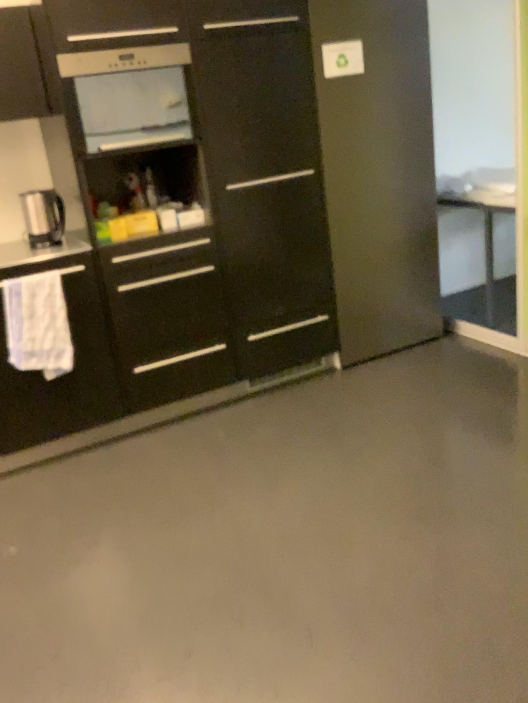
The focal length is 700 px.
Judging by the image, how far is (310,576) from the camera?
2185mm

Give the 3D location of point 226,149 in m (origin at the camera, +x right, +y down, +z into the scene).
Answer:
(-0.16, -0.89, 3.05)

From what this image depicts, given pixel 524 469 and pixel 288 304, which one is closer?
pixel 524 469

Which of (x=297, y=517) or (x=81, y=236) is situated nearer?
(x=297, y=517)

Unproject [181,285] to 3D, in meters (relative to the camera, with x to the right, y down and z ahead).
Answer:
(-0.37, -0.30, 3.11)

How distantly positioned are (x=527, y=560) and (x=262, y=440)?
126 cm

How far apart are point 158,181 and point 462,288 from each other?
229 cm

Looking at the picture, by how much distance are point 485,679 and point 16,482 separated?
6.62 ft

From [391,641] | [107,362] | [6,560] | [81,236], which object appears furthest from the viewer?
[81,236]

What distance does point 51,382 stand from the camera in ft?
9.74

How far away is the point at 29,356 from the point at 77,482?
56cm

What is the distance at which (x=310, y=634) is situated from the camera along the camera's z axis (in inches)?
77.0

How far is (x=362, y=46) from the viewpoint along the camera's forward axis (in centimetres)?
320

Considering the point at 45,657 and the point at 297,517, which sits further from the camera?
the point at 297,517

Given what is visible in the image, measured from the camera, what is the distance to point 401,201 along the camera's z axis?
11.6 ft

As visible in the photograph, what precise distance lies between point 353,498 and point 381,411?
2.40 ft

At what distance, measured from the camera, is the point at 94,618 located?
6.94ft

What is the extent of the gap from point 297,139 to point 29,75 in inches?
47.1

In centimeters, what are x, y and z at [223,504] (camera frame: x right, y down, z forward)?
(-15, 57, 262)

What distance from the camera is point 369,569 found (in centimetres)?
218

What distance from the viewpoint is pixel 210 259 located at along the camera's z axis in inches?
124

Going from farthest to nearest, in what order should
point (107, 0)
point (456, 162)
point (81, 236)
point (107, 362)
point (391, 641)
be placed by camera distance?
point (456, 162), point (81, 236), point (107, 362), point (107, 0), point (391, 641)

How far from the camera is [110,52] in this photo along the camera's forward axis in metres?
2.71
